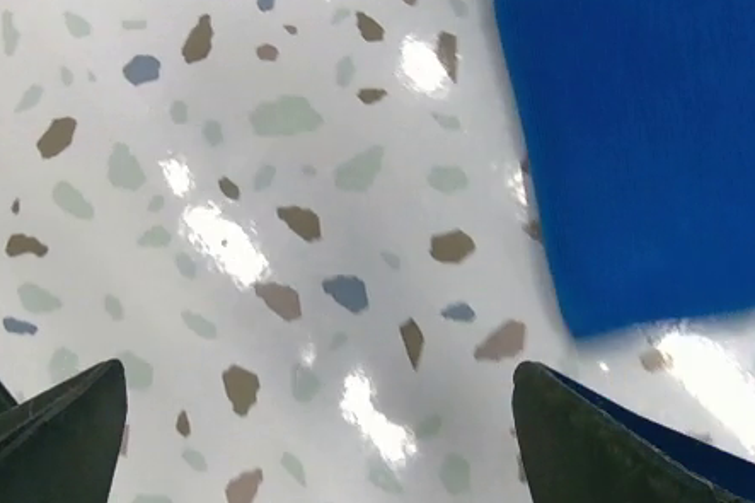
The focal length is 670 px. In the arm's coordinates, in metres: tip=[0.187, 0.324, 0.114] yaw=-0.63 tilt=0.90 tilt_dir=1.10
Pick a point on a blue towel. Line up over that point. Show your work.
Blue towel: pixel (675, 14)
Going straight down, the gripper lands at: (376, 347)
Offset right in the image ≈ 0.102 m
Offset up in the image ≈ 0.113 m
Image right, in the arm's axes = (cos(yaw), sin(yaw)) = (cos(-0.63), sin(-0.63)) = (0.808, -0.589)
Image up, in the arm's axes = (-sin(yaw), cos(yaw)) = (0.589, 0.808)
Move = offset right × image right + offset up × image up = 0.102 × (0.808, -0.589) + 0.113 × (0.589, 0.808) = (0.149, 0.031) m
Goal = tip + move = (0.187, 0.324) + (0.149, 0.031) = (0.336, 0.355) m
Length of the move = √(0.149² + 0.031²) = 0.152 m
Lined up to begin with (within 0.02 m)? 0.152 ≥ 0.02, so no
